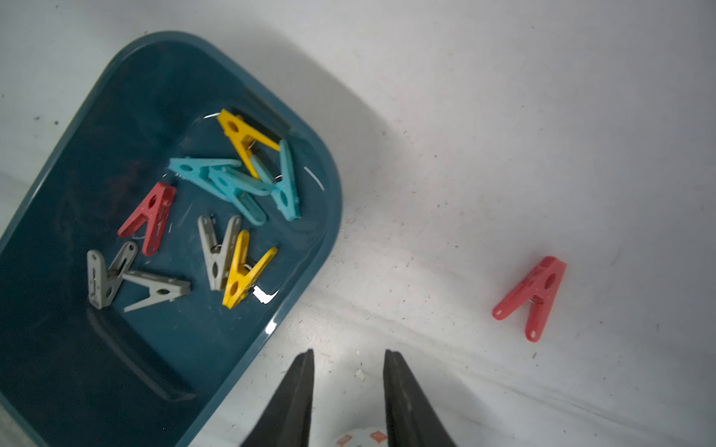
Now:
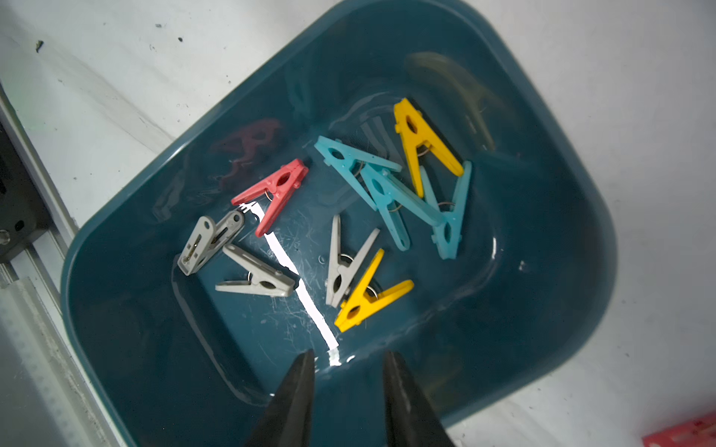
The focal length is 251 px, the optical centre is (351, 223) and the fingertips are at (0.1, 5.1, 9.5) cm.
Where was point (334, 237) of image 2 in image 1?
[203, 233]
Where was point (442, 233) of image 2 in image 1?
[280, 200]
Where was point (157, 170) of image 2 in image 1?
[19, 219]
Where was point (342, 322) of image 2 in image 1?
[228, 300]
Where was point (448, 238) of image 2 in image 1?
[286, 203]
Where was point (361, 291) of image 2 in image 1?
[235, 269]
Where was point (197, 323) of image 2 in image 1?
[124, 350]
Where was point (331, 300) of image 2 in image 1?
[214, 285]
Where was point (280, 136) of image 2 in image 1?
[142, 169]
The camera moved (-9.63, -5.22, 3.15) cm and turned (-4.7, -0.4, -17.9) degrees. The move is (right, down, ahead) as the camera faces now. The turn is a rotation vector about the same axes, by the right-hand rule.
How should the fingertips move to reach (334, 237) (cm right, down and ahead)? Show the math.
In image 1: (203, 233)
Lens distortion: small
With the camera's turn undone = (203, 233) rotated by (4.7, 0.4, 17.9) degrees = (212, 167)
Shift in x = 212 - 334 = -122 px
Pixels from centre = 212 - 351 = -139 px
Depth = (focal length * move right - pixels from centre * move ahead) / shift = (251 * (-9.63) - (-139) * 3.15) / (-122) = (-2417.13 - (-437.85)) / (-122) = -1979.28 / (-122) = 16.2 cm
Right of the camera = (x - centre x) * depth / focal length = (334 - 351) * 16.2 / 251 = -1.1 cm
Down from the camera = (y - centre y) * depth / focal length = (237 - 223) * 16.2 / 251 = 0.9 cm
Offset = (right, down, depth) - fingertips = (-1.1, 0.9, 16.2) - (0.1, 5.1, 9.5) = (-1.2, -4.2, 6.7) cm
Between the fingers? no
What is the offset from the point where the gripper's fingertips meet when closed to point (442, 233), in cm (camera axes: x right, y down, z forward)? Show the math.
In image 1: (280, 200)
Lens distortion: small
With the camera's turn undone = (280, 200) rotated by (4.7, 0.4, 17.9) degrees = (295, 159)
Shift in x = 295 - 442 = -147 px
Pixels from centre = 295 - 351 = -56 px
Depth = (focal length * move right - pixels from centre * move ahead) / shift = (251 * (-9.63) - (-56) * 3.15) / (-147) = (-2417.13 - (-176.4)) / (-147) = -2240.73 / (-147) = 15.2 cm
Right of the camera = (x - centre x) * depth / focal length = (442 - 351) * 15.2 / 251 = 5.5 cm
Down from the camera = (y - centre y) * depth / focal length = (233 - 223) * 15.2 / 251 = 0.6 cm
Offset = (right, down, depth) - fingertips = (5.5, 0.6, 15.2) - (0.1, 5.1, 9.5) = (5.4, -4.5, 5.7) cm
Between the fingers? no
